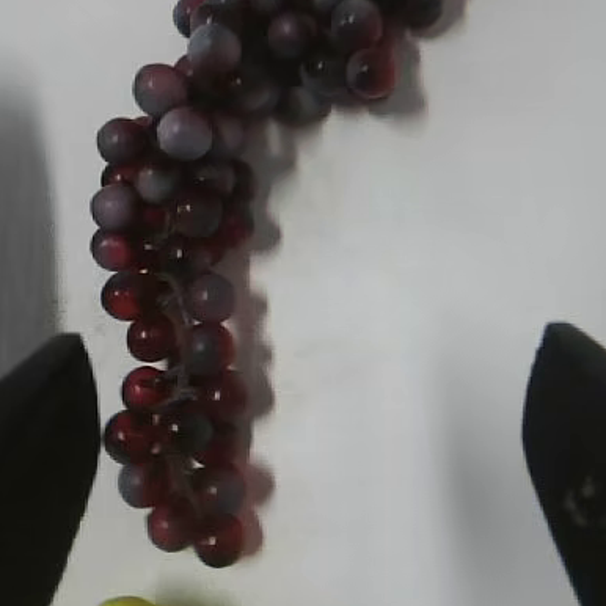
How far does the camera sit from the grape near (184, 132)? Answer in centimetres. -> 24.3
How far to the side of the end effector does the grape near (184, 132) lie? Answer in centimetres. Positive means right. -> -3.8
